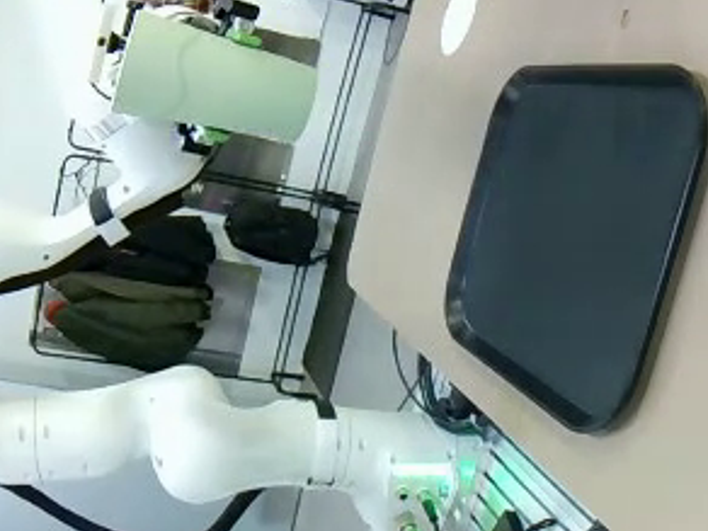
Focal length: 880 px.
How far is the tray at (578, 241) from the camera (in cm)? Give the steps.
Actual span ≈ 26.4 cm
Edge pixels: (532, 397), (620, 67)
Span in pixels = √((620 − 532)² + (397 − 67)²) = 342 px
Distance = focal length × actual span ÷ span in pixels = 880 × 26.4 ÷ 342 = 67.9 cm
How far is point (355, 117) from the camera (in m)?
4.389
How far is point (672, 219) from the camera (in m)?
0.544
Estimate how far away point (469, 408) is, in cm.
109.3
